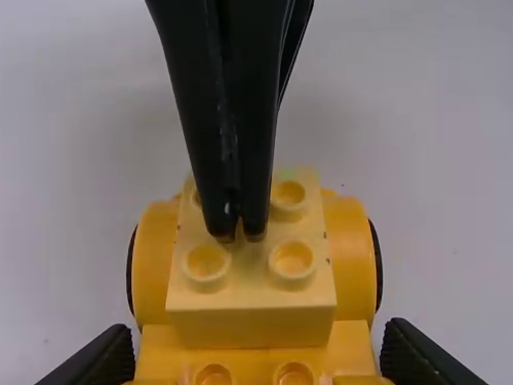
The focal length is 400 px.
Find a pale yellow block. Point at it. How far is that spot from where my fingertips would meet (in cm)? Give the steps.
Where the fingertips would meet: pixel (258, 344), depth ≈ 9.5 cm
Pale yellow block: pixel (239, 295), depth ≈ 7.2 cm
Ahead = object depth - fingertip depth = 7.2 - 9.5 = -2.3 cm
Right of the fingertips ≈ -0.3 cm
Down from the fingertips ≈ -1.7 cm
Total distance = sqrt(ahead^2 + right^2 + down^2) = sqrt((-2.3)^2 + (-0.3)^2 + (-1.7)^2) = 2.9 cm
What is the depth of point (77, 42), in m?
0.22
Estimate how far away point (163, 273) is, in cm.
8.7
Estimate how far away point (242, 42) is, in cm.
6.1
